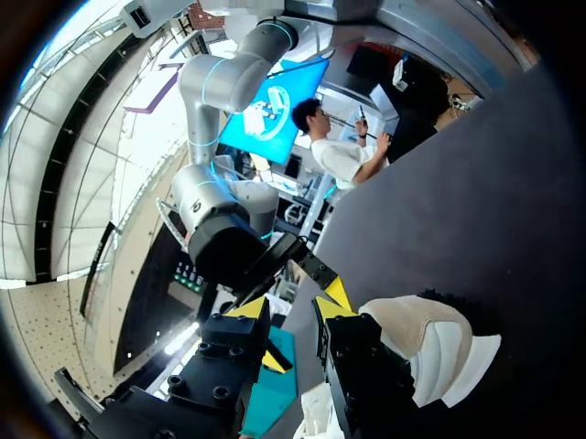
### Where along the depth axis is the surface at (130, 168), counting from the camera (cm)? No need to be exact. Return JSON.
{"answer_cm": 344}

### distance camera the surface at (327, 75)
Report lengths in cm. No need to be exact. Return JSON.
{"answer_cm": 129}

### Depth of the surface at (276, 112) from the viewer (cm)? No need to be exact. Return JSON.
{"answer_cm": 140}

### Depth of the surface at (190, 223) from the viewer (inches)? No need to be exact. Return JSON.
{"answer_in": 10}

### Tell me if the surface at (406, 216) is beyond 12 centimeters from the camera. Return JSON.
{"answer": true}

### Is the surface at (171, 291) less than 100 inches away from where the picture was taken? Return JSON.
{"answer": false}

